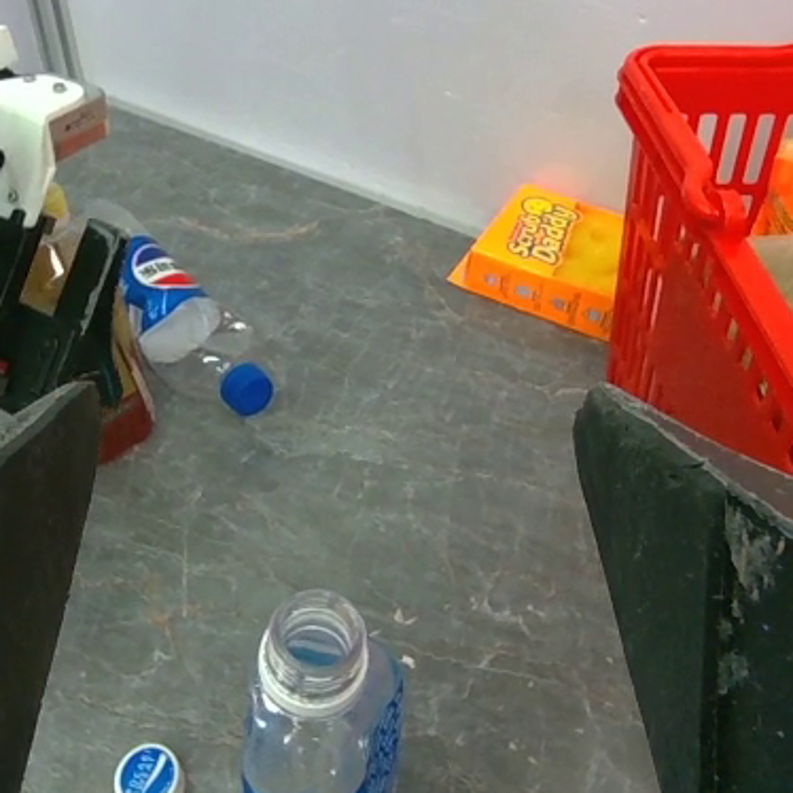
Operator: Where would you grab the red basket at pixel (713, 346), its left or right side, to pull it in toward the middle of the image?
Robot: left
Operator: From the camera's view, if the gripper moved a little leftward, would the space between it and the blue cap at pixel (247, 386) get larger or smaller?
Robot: smaller
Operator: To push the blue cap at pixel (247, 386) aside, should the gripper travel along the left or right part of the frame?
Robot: left
